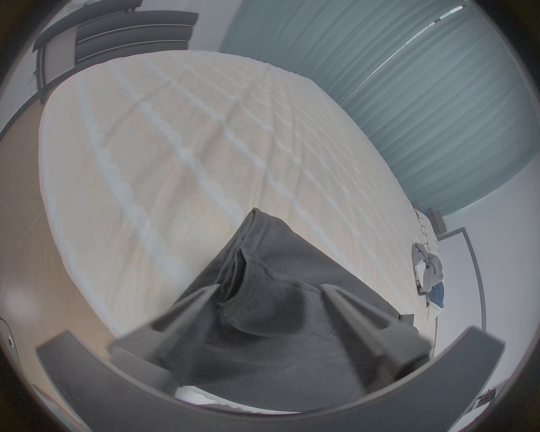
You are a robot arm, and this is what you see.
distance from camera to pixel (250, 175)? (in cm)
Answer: 18
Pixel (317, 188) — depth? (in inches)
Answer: 9
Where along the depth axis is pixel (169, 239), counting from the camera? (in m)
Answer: 0.11
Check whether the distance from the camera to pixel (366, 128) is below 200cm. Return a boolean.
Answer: true
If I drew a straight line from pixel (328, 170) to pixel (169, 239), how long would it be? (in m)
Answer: 0.30
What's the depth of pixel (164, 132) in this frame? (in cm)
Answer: 13
